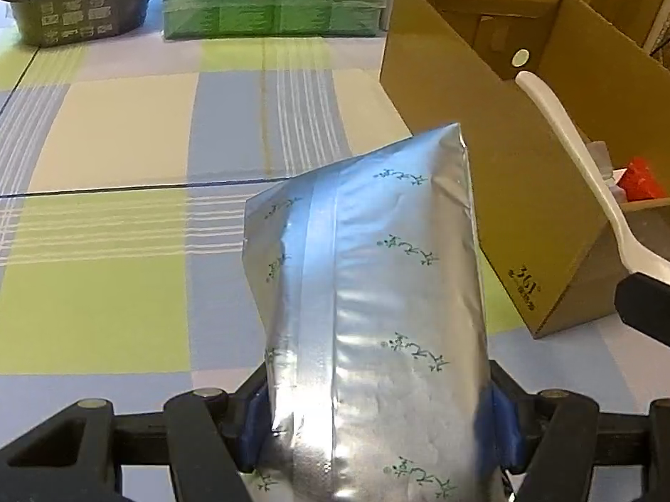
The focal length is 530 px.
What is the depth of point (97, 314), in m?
0.321
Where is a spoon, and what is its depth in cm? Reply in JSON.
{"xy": [636, 257], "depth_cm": 18.4}
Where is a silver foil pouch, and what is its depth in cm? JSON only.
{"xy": [360, 254], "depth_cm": 13.7}
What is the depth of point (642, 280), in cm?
16.3
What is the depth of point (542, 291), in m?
0.353
